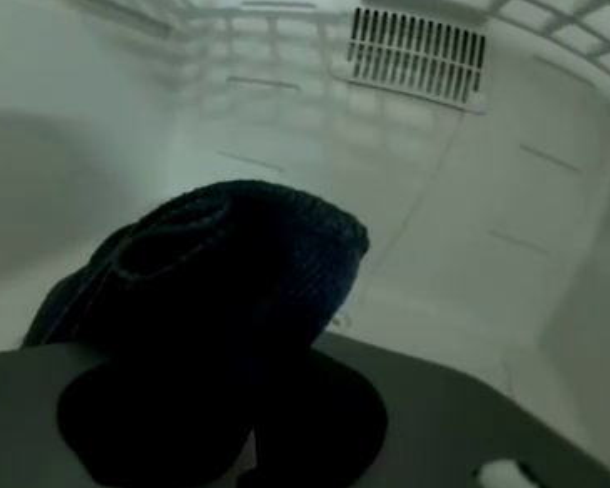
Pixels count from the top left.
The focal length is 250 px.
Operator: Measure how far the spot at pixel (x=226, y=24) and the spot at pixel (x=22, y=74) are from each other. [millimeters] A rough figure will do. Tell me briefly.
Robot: About 148 mm apart.
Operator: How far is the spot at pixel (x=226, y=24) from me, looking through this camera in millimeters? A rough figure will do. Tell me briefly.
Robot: I'd say 139 mm.
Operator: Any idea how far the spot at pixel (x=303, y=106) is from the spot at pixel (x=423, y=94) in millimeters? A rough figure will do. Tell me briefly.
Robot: Just about 80 mm.
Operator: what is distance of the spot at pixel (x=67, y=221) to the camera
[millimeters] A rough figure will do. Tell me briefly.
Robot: The spot at pixel (x=67, y=221) sits about 109 mm away.
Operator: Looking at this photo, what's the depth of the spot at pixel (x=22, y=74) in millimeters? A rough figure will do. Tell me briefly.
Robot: The depth is 51 mm.
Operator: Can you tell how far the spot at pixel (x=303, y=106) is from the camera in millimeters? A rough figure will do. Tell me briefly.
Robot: Roughly 160 mm.
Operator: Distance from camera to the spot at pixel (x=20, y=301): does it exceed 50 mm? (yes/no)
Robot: yes
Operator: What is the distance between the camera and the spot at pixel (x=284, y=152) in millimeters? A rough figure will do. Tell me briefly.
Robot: Maybe 175 mm.
